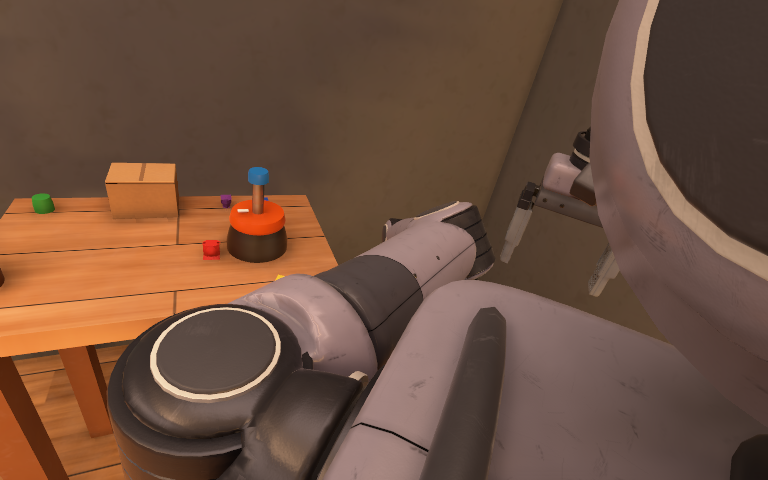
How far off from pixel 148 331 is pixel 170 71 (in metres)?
1.064

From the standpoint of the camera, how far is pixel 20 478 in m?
0.709

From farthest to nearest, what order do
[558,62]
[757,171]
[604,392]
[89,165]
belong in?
[558,62], [89,165], [604,392], [757,171]

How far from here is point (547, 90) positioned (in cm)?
142.0

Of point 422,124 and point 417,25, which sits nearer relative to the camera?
point 417,25

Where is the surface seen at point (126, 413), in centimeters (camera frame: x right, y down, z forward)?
(-10.8, 7.3, 16.5)

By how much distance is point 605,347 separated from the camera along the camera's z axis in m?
0.179

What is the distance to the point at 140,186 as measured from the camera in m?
0.795

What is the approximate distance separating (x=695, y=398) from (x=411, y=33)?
126.2 centimetres

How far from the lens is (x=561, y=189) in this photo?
0.404 m

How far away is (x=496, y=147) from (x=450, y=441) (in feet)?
5.259

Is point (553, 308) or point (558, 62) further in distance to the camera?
point (558, 62)

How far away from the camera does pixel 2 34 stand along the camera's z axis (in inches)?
34.76

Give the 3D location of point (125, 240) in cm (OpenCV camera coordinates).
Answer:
(-49.9, 0.1, 76.3)

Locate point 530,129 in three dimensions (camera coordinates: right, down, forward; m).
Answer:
(0.558, -0.421, 1.504)

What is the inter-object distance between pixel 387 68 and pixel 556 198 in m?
0.988

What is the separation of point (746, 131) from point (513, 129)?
1.643m

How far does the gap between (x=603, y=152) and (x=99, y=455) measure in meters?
1.518

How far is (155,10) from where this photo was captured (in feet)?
3.140

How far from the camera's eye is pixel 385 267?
29.6 centimetres

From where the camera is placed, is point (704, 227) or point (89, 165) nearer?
point (704, 227)

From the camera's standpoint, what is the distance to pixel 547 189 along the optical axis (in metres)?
0.411

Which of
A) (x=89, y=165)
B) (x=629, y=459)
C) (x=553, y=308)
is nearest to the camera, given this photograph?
(x=629, y=459)
